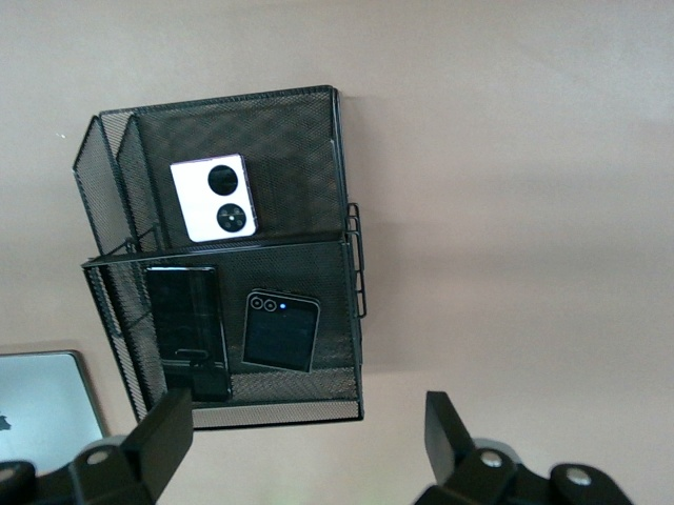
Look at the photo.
<question>Please report the distance between the lens and the folded phone at (277, 329). [m] Answer in a sentence.</question>
<answer>The folded phone at (277, 329) sits about 0.41 metres away.</answer>
<question>Next, the distance between the folded phone at (277, 329) and the slab at (187, 321). [m] Tell me briefly.</question>
<answer>About 0.09 metres.</answer>
<question>narrower than 0.04 metres, the folded phone at (277, 329)? True or false?</question>
<answer>False</answer>
<question>If I drew a straight line from the lilac-white phone at (213, 199) to the organizer at (348, 243), how long would it be? [m] Answer in a sentence.</question>
<answer>My estimate is 0.16 metres.</answer>
<question>Which one is closer up, the organizer at (348, 243) or the lilac-white phone at (213, 199)? Answer in a sentence.</question>
<answer>The organizer is in front.</answer>
